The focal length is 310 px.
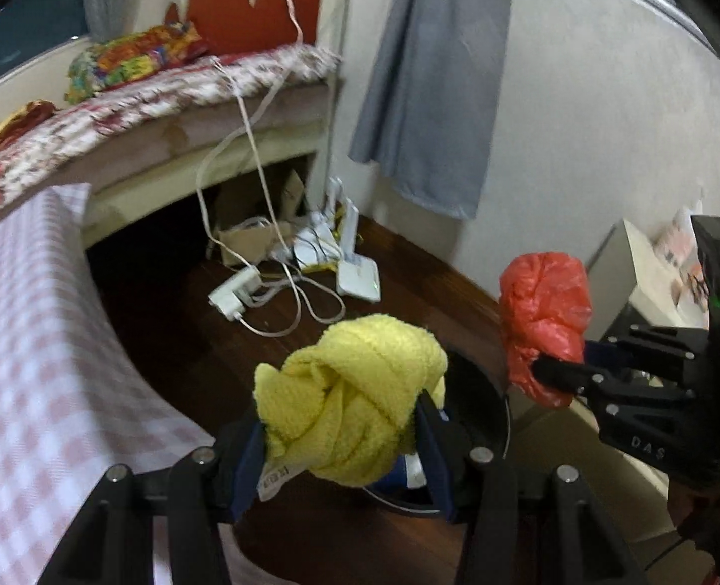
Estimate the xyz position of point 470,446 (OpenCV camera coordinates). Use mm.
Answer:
(33, 44, 77)

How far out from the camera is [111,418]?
0.386 feet

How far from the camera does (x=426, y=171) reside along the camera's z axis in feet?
1.678

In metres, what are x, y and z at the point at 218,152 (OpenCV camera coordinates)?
(-0.302, -0.314, 0.570)

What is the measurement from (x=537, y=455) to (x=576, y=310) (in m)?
0.385

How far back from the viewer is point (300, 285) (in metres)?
0.784

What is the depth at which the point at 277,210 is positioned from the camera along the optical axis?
2.982 ft

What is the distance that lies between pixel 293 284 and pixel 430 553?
0.670 metres

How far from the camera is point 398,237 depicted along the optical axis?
0.884 meters

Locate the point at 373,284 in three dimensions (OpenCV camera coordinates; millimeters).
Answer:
(34, -20, 795)

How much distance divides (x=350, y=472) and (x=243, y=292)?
66.1 cm

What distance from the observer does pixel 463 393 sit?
1.428 feet

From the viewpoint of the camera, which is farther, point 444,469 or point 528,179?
point 528,179

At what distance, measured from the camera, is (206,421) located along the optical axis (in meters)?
0.503

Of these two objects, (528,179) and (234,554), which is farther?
(528,179)

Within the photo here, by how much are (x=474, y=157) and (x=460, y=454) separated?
0.504m

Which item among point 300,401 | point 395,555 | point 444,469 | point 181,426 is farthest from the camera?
point 395,555

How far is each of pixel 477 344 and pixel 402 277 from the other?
278 millimetres

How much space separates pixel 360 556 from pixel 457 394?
0.330m

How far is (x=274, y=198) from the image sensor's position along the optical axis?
37.00 inches

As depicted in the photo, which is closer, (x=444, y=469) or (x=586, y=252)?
(x=444, y=469)

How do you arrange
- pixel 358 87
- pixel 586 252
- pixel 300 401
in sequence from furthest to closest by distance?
pixel 358 87
pixel 586 252
pixel 300 401

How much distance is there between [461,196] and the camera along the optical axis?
508mm
